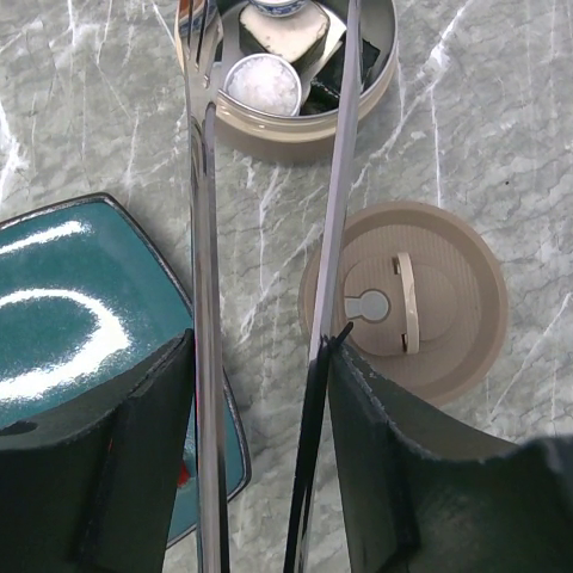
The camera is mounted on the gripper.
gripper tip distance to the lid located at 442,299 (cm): 15
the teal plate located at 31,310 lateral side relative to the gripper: left
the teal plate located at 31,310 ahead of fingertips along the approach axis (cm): 6
